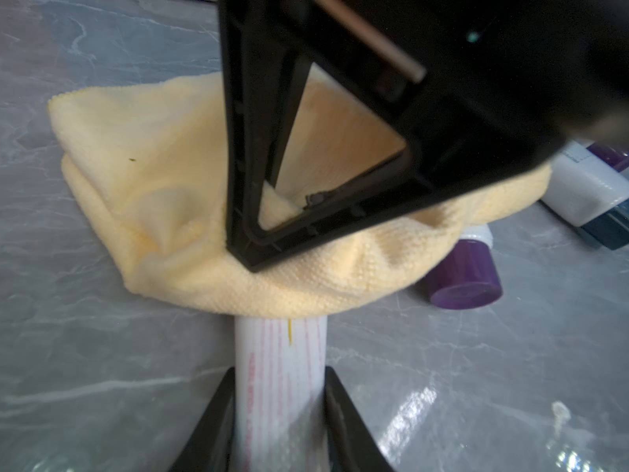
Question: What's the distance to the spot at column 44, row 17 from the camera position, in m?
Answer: 0.157 m.

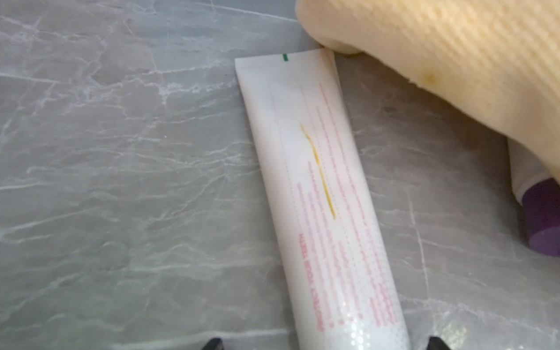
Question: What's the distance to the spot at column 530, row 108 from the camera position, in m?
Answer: 0.066 m.

